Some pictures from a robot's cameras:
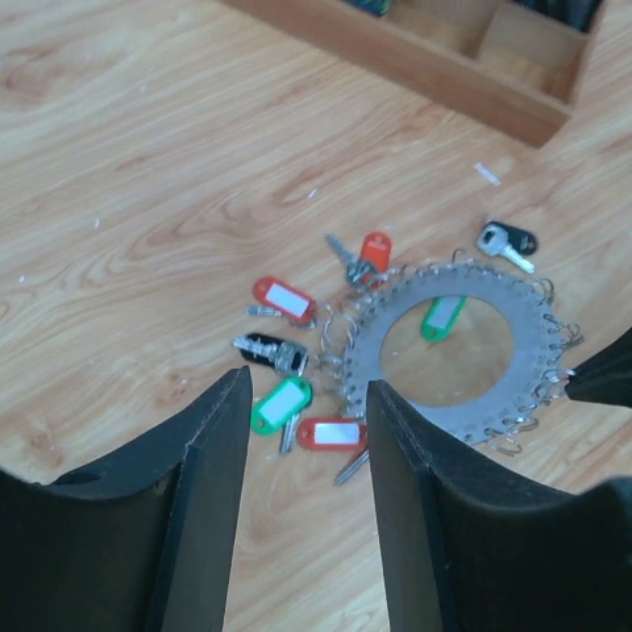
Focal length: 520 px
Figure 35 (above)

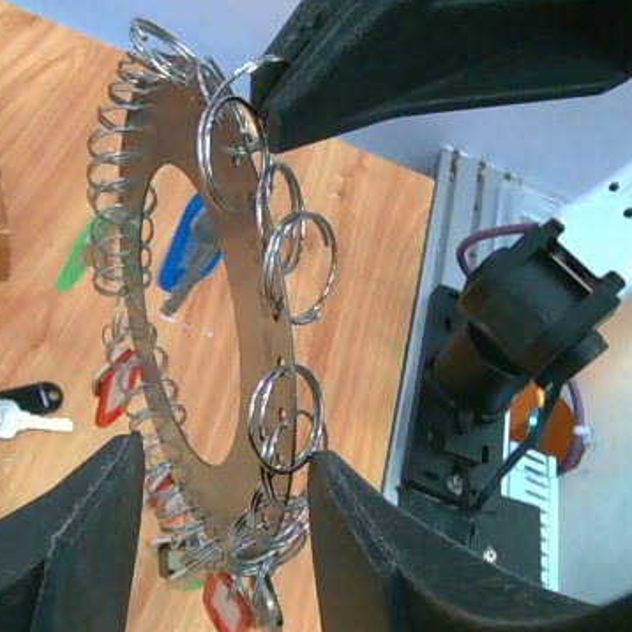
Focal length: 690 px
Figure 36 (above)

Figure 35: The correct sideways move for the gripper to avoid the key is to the right.
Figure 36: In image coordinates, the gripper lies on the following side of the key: right.
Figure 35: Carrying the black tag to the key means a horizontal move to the left in the frame.
